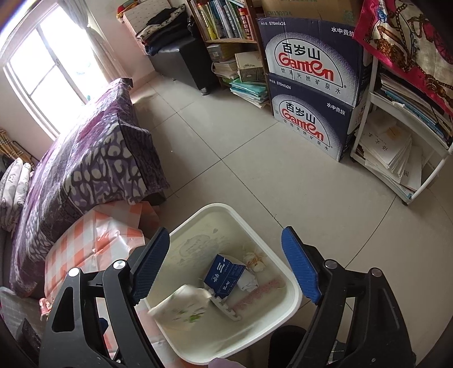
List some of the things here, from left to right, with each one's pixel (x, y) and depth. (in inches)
black leather ottoman: [187, 60], 31.9 in
white plastic trash bin: [215, 228], 13.6 in
blue water bottle box: [225, 271], 16.0 in
paper stack: [227, 70], 31.8 in
paper stack: [256, 93], 26.7 in
blue cardboard carton: [329, 123], 18.4 in

